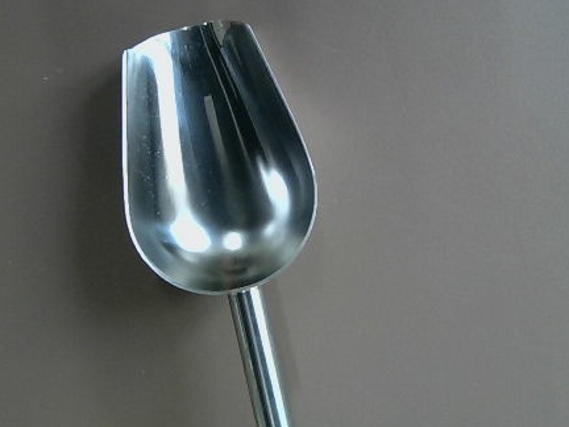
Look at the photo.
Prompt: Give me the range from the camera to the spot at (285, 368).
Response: About 35.3 cm

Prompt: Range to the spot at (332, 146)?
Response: About 33.9 cm

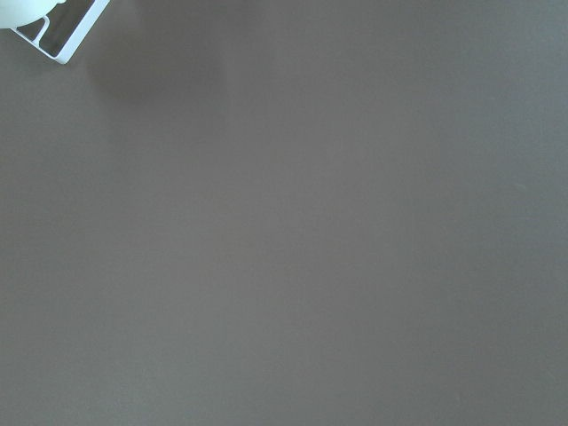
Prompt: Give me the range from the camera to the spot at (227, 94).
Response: About 35.1 cm

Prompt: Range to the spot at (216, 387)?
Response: About 35.7 cm

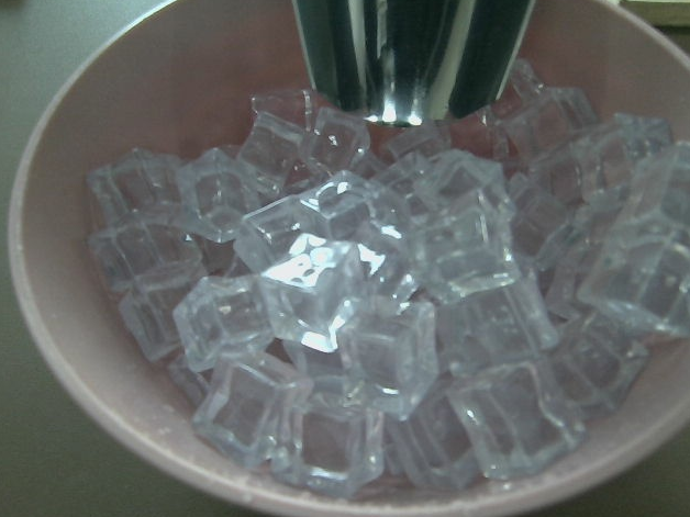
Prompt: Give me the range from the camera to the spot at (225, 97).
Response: About 21.5 cm

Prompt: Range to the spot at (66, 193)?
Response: About 17.2 cm

